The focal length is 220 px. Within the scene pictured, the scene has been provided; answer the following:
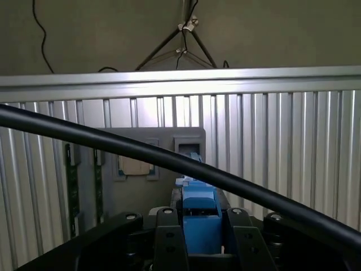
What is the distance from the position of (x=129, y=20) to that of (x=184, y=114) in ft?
3.237

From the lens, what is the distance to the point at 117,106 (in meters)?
0.324

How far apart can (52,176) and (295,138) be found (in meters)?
0.377

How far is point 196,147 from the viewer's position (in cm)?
30.6

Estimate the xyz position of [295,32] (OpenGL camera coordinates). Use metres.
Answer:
(0.614, 0.563, -1.172)

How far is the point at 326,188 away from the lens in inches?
14.14

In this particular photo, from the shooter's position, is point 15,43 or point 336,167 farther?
point 15,43

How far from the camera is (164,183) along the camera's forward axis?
0.331m

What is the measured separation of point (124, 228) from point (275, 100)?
0.312 metres

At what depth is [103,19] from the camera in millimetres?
1098

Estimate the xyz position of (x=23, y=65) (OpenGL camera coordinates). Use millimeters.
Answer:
(-777, 360, -1087)

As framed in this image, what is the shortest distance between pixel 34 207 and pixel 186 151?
0.813ft

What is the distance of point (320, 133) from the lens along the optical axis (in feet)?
1.148

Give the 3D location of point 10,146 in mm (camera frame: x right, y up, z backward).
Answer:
(-248, -13, -322)

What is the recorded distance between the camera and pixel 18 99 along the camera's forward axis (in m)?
0.315

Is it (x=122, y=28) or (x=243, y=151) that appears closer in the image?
(x=243, y=151)

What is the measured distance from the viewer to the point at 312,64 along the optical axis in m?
1.186

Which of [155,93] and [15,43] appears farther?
[15,43]

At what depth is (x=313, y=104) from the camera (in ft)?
1.132

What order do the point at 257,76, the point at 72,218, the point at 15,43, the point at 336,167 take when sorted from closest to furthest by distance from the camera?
the point at 72,218 < the point at 257,76 < the point at 336,167 < the point at 15,43

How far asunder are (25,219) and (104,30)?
102.2cm

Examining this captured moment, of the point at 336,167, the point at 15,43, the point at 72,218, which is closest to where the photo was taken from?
the point at 72,218

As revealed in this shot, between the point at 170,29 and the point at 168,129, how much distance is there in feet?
3.138
